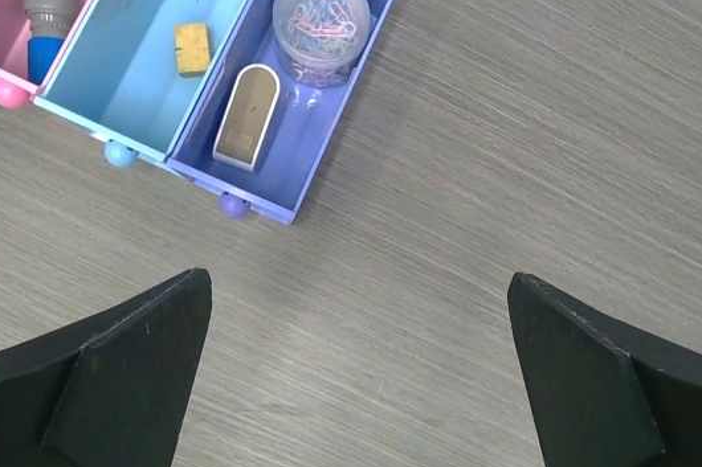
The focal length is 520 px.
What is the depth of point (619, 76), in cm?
39.8
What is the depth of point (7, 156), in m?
0.34
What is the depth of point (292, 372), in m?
0.35
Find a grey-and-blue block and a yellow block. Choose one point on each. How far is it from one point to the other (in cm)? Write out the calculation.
Grey-and-blue block: at (48, 23), depth ≈ 32.1 cm
Yellow block: at (194, 48), depth ≈ 34.2 cm
Difference in the image plane ≈ 8.5 cm
Depth difference = 34.2 − 32.1 = 2.1 cm
Total distance = √(difference in the image plane² + depth difference²) = √(8.5² + 2.1²) = 8.8 cm
